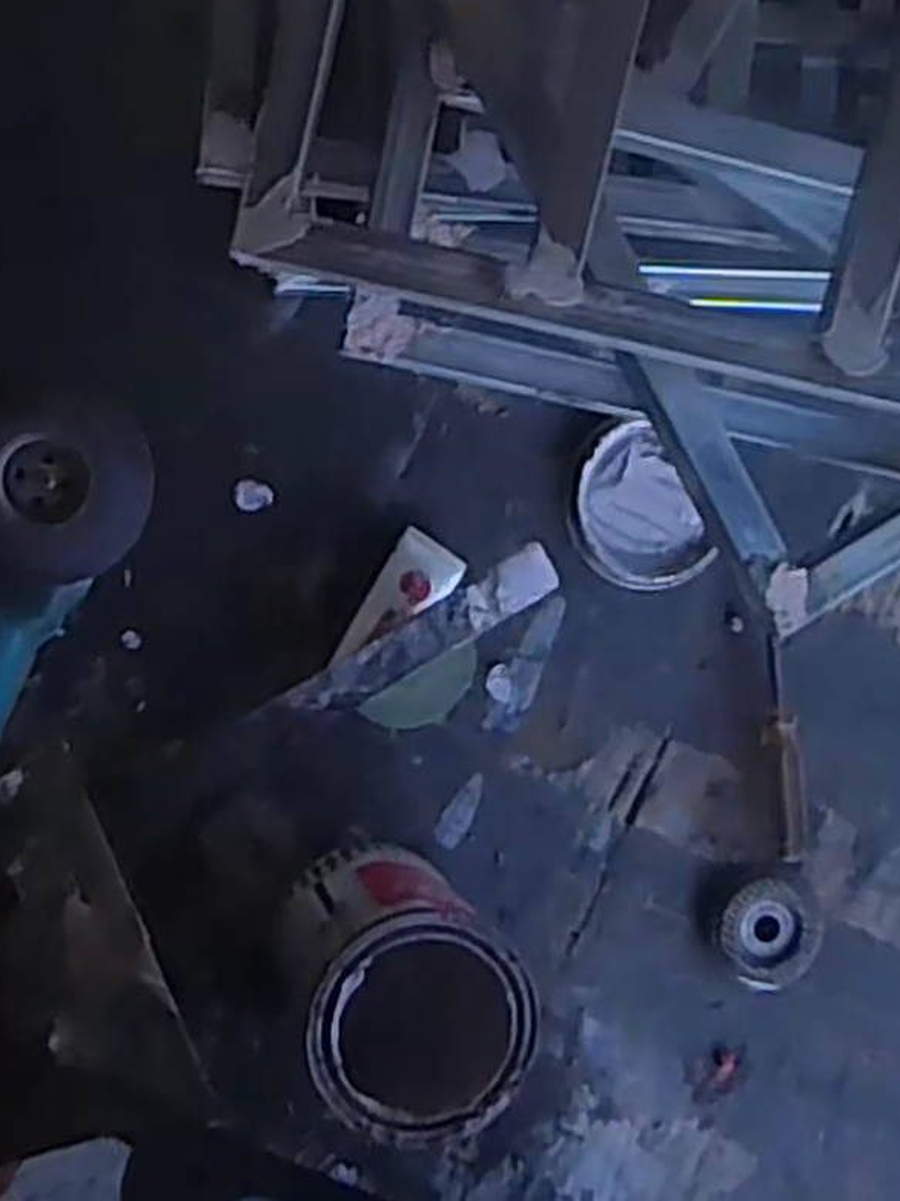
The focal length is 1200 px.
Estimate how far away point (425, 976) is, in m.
0.54
